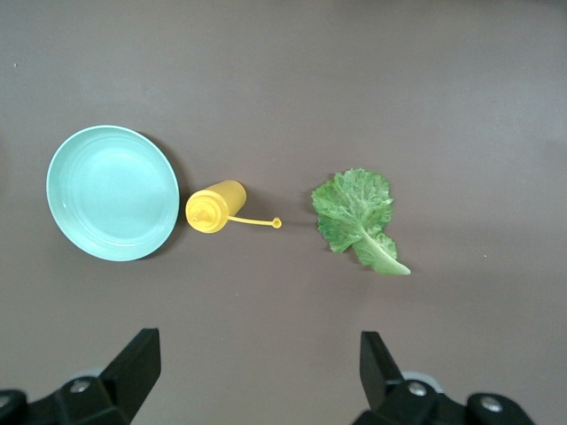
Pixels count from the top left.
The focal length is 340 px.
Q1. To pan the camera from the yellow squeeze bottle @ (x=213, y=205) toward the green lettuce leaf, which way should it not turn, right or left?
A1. Left.

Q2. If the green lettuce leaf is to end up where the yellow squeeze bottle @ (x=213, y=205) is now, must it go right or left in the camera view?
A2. Left.

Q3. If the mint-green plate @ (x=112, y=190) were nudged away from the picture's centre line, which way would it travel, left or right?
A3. Left.

